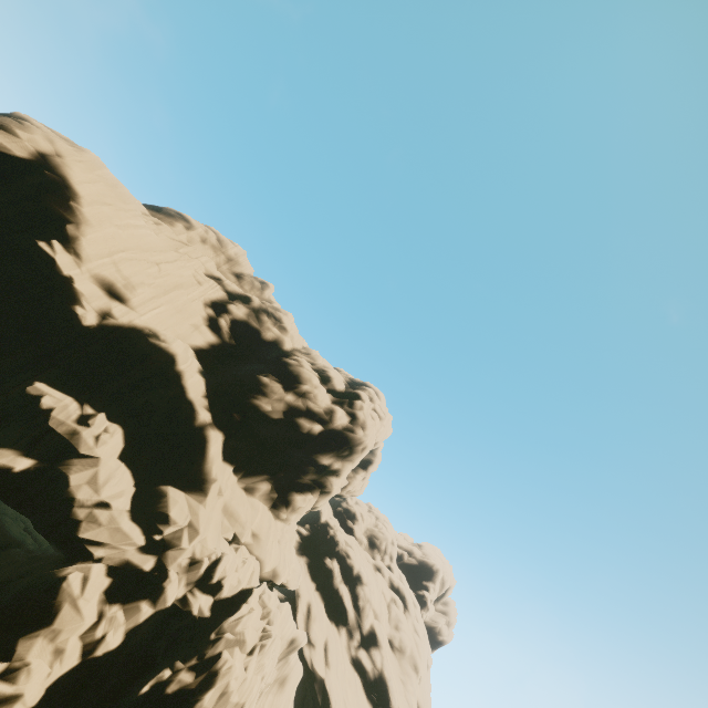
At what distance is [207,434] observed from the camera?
22.1 m

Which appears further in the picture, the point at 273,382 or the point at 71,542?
the point at 273,382

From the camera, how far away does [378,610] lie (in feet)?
134

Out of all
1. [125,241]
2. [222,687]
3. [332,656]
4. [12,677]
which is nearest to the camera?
[12,677]

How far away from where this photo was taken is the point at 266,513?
23.8 m

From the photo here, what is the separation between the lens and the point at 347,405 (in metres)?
31.5

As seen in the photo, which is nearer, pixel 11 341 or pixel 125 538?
pixel 125 538

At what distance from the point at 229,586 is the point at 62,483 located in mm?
9397

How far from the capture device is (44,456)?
54.1 feet

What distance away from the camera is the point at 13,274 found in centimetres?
1950

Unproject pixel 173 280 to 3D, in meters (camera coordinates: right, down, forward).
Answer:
(-14.23, -5.79, 27.84)

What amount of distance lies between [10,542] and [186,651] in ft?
33.1

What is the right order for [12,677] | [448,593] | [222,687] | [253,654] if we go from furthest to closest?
1. [448,593]
2. [253,654]
3. [222,687]
4. [12,677]

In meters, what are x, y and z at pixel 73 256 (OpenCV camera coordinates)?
(-16.50, -5.76, 20.83)

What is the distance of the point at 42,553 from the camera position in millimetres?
16422

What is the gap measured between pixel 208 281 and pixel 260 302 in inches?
213

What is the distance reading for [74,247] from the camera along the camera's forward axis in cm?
2094

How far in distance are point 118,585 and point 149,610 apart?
1.75 meters

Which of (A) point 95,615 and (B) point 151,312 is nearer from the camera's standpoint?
(A) point 95,615

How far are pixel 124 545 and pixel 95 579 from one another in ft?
5.03

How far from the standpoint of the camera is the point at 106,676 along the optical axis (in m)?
14.1

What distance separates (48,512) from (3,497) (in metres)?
1.88

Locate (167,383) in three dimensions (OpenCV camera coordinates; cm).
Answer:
(-1146, 180, 2177)
